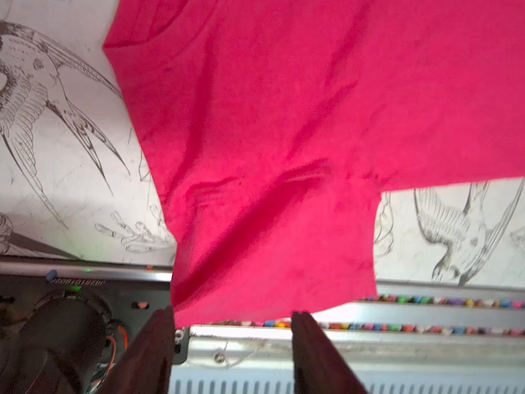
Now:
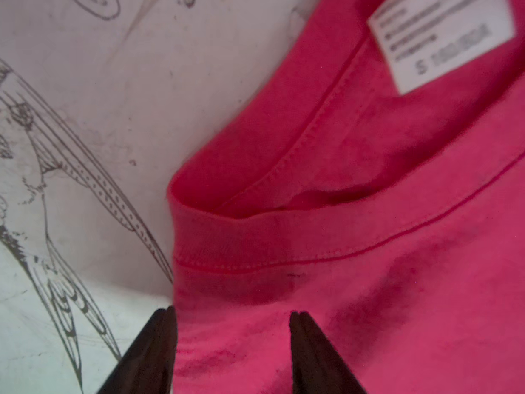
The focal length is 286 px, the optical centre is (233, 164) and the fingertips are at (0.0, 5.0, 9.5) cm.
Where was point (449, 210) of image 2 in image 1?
[211, 12]
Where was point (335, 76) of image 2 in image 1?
out of view
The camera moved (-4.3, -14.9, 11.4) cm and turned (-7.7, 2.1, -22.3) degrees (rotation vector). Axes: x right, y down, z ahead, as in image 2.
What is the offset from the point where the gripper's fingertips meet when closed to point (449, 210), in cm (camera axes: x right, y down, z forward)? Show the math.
Same point in image 1: (211, 12)
Lens distortion: small, but non-square pixels can throw off triangulation
Depth ≈ 8.7 cm
Right of the camera = (x − centre x) × depth / focal length = (449 − 233) × 8.7 / 286 = 6.6 cm
Down from the camera = (y − centre y) × depth / focal length = (210 − 164) × 8.7 / 286 = 1.4 cm
From the fingertips = (right, down, depth) − fingertips = (6.6, 1.4, 8.7) − (0.0, 5.0, 9.5) = (6.6, -3.6, -0.8) cm
Would the fingertips close on that exact spot? no
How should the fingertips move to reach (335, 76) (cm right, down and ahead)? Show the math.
Same point in image 1: out of view, so can't triangulate
Depth ≈ 7.9 cm
Right of the camera = (x − centre x) × depth / focal length = (335 − 233) × 7.9 / 286 = 2.8 cm
Down from the camera = (y − centre y) × depth / focal length = (76 − 164) × 7.9 / 286 = -2.4 cm
From the fingertips = (right, down, depth) − fingertips = (2.8, -2.4, 7.9) − (0.0, 5.0, 9.5) = (2.8, -7.4, -1.6) cm
Would the fingertips close on that exact spot? no
